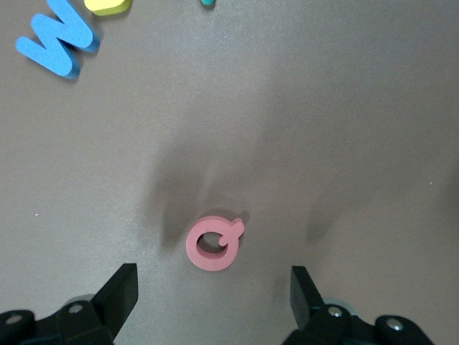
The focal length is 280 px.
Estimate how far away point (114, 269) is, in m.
0.18
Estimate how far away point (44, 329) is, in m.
0.10
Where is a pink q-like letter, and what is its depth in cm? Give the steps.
Location: (230, 230)
Edges: (211, 270), (217, 216)
Size in the image = √((217 − 211)² + (270 − 216)²) = 54 px
True size ≈ 3.4 cm
Distance = focal length × true size ÷ size in the image = 280 × 3.4 ÷ 54 = 17.6 cm
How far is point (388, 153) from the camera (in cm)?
16.5
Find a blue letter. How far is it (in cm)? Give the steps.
Location: (72, 31)
Edges: (41, 64), (79, 14)
Size in the image = √((79 − 41)² + (64 − 14)²) = 63 px
True size ≈ 3.5 cm
Distance = focal length × true size ÷ size in the image = 280 × 3.5 ÷ 63 = 15.6 cm
